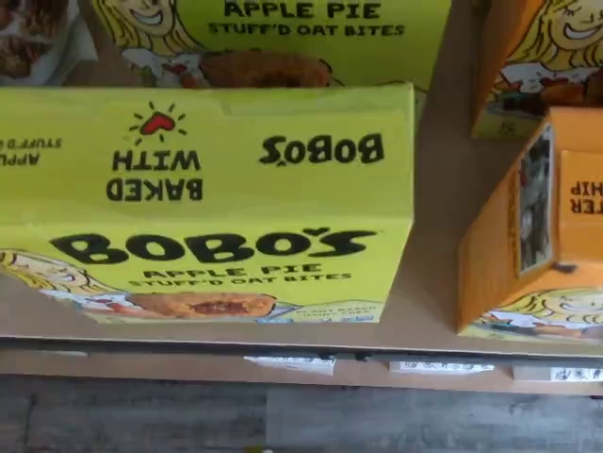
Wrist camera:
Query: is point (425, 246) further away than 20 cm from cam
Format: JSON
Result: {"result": true}
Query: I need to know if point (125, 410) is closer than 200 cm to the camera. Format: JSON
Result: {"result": true}
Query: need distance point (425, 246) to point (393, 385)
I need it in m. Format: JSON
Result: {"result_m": 0.661}
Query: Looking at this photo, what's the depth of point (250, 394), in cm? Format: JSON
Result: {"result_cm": 100.4}
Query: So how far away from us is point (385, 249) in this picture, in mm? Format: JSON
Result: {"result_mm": 191}
